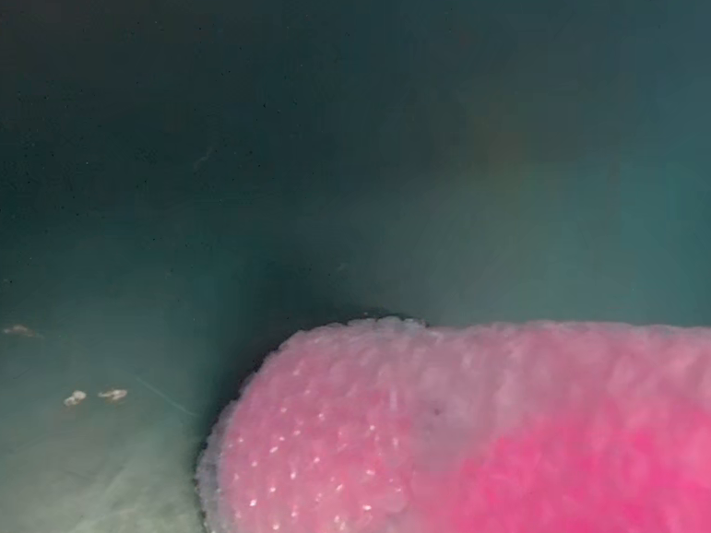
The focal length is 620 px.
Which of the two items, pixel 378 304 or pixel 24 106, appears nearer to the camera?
pixel 24 106

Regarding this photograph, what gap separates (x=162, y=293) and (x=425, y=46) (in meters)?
0.12

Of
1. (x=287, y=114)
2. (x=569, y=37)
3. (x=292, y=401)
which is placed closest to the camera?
(x=292, y=401)

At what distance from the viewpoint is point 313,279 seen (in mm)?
222

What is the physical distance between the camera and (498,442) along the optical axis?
117 millimetres

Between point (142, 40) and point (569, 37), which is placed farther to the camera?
point (569, 37)

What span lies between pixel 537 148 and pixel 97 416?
0.600 ft

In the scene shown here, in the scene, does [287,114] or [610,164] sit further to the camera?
[610,164]

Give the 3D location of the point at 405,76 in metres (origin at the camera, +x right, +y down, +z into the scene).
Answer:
(0.020, -0.064, 0.233)

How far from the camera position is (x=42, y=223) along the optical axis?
189 mm

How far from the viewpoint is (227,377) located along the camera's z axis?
0.691ft

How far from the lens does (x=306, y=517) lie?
15.4cm

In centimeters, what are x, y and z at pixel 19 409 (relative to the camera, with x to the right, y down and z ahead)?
(-8.1, 3.5, 18.9)

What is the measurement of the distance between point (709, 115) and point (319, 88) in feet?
0.77

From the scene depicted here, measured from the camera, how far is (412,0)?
0.766ft

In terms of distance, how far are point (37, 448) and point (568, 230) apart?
20.6 cm

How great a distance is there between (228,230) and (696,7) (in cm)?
27.1

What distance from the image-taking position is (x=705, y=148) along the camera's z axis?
12.72 inches

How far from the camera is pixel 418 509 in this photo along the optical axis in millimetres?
127

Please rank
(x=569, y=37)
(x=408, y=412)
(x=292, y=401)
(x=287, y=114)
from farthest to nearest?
(x=569, y=37) → (x=287, y=114) → (x=292, y=401) → (x=408, y=412)

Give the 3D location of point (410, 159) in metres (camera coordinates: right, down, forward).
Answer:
(0.022, -0.037, 0.236)

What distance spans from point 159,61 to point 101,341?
0.07m

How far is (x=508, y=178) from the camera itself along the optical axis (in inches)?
10.13
